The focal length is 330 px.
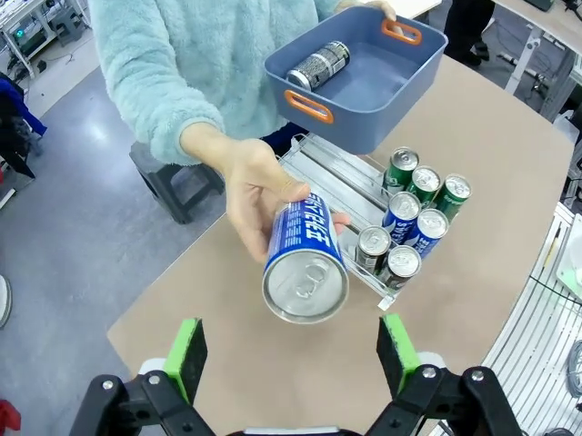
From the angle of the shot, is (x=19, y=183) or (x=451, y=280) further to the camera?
(x=19, y=183)

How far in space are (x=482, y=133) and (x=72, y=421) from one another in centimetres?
219.4

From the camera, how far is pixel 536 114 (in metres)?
0.74

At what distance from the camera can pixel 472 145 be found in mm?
707

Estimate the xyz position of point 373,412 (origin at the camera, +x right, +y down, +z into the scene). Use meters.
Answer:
(0.144, 0.339, 0.498)

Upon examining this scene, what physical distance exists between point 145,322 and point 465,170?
0.78 meters

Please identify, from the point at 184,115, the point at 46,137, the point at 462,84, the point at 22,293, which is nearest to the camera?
the point at 184,115

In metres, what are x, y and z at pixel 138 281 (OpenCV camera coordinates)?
(-0.810, 0.319, 1.586)

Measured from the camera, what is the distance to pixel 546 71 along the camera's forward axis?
6.731 ft

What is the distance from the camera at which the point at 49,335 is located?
4.791 ft

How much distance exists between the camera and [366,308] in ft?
1.90

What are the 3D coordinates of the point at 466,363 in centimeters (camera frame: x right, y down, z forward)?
(32.9, 26.8, 51.3)

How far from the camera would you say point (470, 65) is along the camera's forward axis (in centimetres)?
209.8

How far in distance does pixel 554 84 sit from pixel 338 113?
2.38 metres

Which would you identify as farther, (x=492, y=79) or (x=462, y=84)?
(x=492, y=79)

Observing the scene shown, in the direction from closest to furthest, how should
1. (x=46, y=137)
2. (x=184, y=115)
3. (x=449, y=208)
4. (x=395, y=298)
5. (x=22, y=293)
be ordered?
(x=184, y=115), (x=449, y=208), (x=395, y=298), (x=22, y=293), (x=46, y=137)

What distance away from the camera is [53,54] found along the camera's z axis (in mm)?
2891

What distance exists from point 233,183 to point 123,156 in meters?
2.00

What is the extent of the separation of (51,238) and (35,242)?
17.0cm

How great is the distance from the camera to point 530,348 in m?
0.61

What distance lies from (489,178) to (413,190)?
0.29m

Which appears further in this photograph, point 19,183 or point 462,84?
point 19,183

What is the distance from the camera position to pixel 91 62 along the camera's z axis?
2593 millimetres
